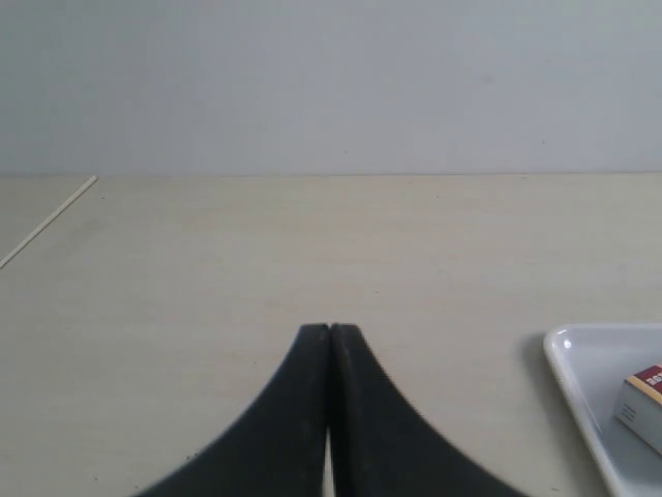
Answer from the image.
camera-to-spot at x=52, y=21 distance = 61 cm
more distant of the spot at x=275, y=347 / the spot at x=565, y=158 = the spot at x=565, y=158
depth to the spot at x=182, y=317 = 44 cm
